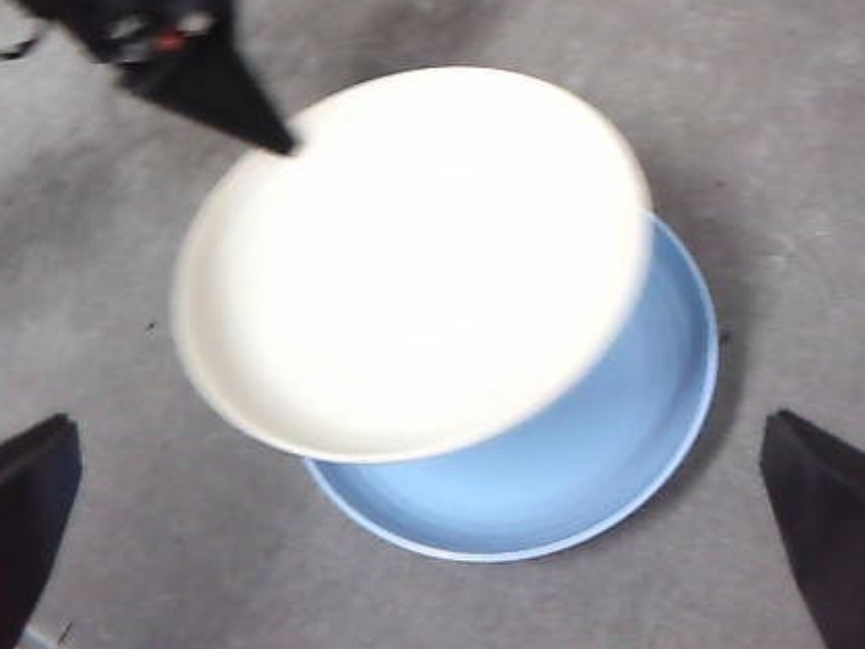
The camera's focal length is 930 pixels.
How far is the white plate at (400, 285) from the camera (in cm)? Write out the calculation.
Actual size: about 19.8 cm
Opposite edges: (177, 344), (646, 187)
Apparent size = sqrt((646 - 177)^2 + (344 - 187)^2) = 495 px
Depth = focal length * actual size / apparent size = 930 * 19.8 / 495 = 37.2 cm
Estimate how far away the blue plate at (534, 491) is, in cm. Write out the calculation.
Actual size: about 16.7 cm
Opposite edges: (390, 540), (714, 316)
Apparent size = sqrt((714 - 390)^2 + (540 - 316)^2) = 394 px
Depth = focal length * actual size / apparent size = 930 * 16.7 / 394 = 39.4 cm
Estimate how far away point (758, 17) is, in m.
0.526
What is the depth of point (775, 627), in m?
0.356
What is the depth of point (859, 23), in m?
0.507
